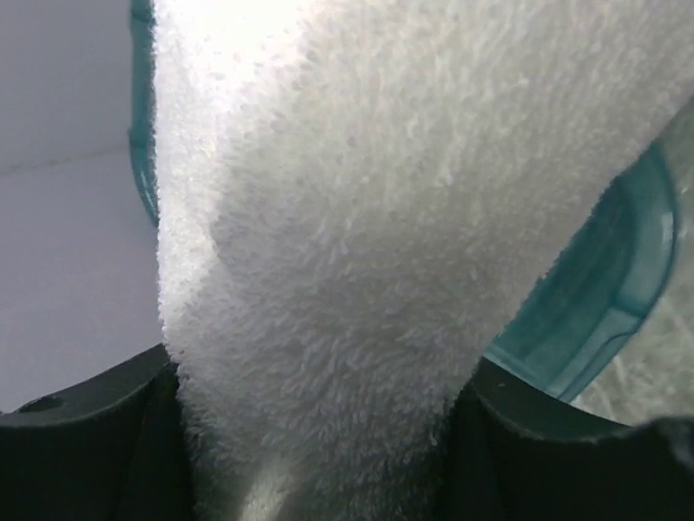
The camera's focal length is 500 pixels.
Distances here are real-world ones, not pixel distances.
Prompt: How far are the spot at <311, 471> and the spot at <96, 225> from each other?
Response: 40.6 centimetres

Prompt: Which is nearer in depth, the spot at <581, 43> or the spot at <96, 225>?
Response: the spot at <581, 43>

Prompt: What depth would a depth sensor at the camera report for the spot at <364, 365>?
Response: 8.0 centimetres

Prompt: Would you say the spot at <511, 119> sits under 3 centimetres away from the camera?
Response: no

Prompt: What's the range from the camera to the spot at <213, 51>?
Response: 6.6 centimetres

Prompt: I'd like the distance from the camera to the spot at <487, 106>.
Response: 6.5 centimetres

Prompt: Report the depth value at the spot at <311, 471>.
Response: 8.9 centimetres

